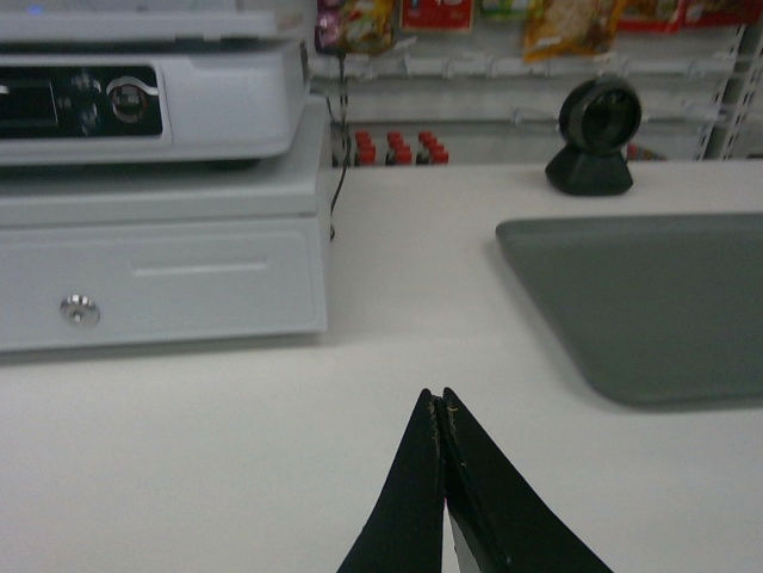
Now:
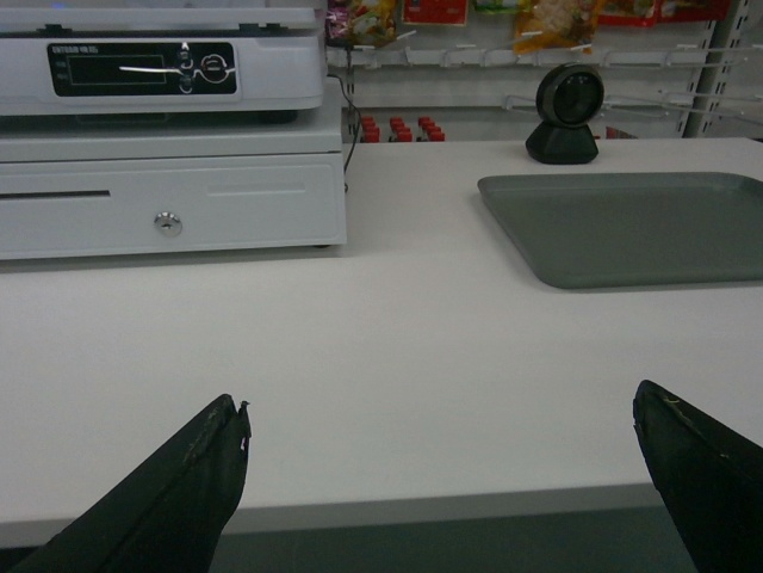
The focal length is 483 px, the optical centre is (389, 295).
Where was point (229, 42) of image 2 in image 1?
[150, 64]
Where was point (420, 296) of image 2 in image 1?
hidden
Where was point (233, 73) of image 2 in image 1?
[157, 108]
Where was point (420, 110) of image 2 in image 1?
[420, 124]
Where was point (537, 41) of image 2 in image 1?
[550, 49]
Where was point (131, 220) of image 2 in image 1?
[27, 307]
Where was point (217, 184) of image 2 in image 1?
[144, 259]
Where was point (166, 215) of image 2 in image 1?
[76, 300]
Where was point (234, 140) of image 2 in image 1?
[164, 201]
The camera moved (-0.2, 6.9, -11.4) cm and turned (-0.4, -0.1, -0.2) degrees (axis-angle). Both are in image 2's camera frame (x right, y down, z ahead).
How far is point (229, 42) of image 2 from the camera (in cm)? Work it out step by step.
Same point in image 1: (150, 64)
Lens distortion: small
With the camera's turn undone = (150, 64) rotated by (0.4, 0.1, 0.2) degrees = (151, 59)
Parallax in x = 151 - 229 = -78 px
Pixels from centre = 151 - 389 = -238 px
Depth = (focal length * move right - pixels from centre * move ahead) / parallax = (483 * (-0.2) - (-238) * (-11.4)) / (-78) = (-96.6 - 2713.2) / (-78) = -2809.8 / (-78) = 36.0 cm
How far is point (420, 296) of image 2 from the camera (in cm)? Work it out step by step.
Same point in image 1: hidden, so can't triangulate
Depth by eye ~ 39.0 cm
